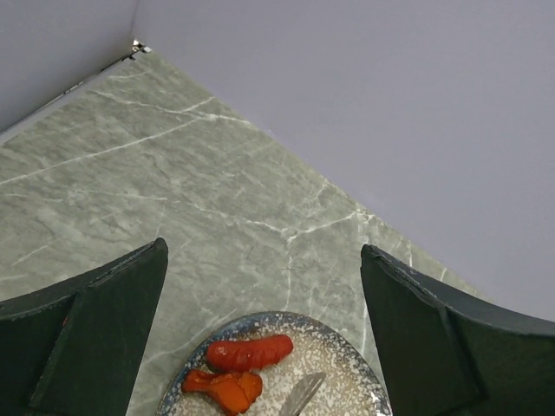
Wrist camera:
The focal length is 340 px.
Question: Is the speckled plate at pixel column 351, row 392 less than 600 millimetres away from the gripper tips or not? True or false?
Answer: True

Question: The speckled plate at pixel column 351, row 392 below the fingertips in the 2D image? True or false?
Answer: True

